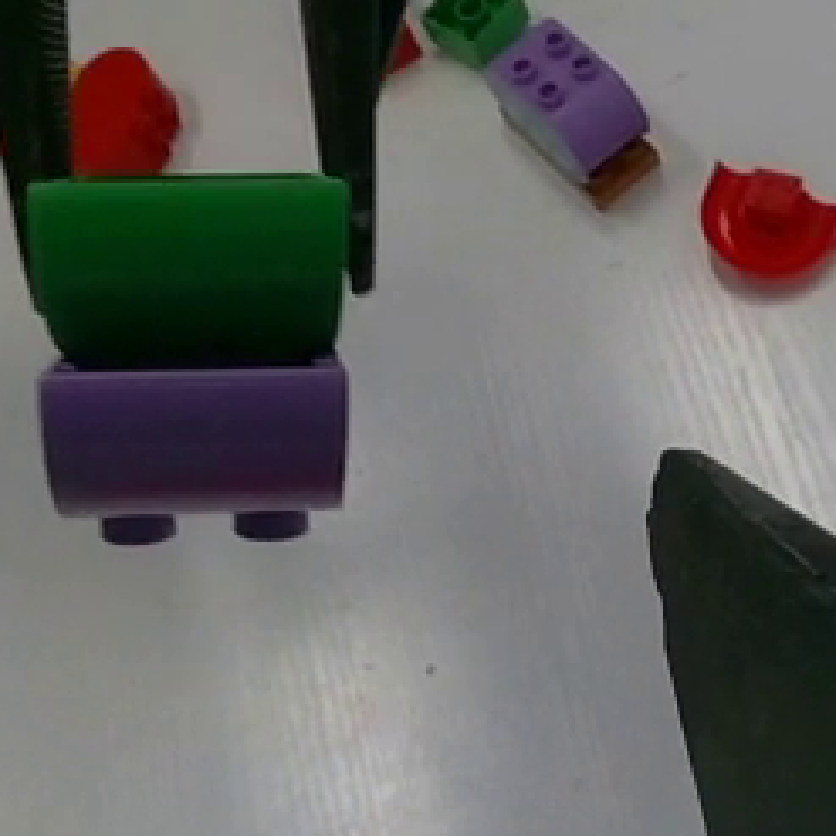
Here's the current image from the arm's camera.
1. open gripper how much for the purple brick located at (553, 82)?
Side to side, the width of the purple brick located at (553, 82) is about 0.054 m.
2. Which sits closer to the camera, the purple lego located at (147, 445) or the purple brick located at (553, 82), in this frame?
Of the purple lego located at (147, 445) and the purple brick located at (553, 82), the camera is closer to the purple lego.
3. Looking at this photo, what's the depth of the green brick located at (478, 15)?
The estimated depth of the green brick located at (478, 15) from the camera is 0.551 m.
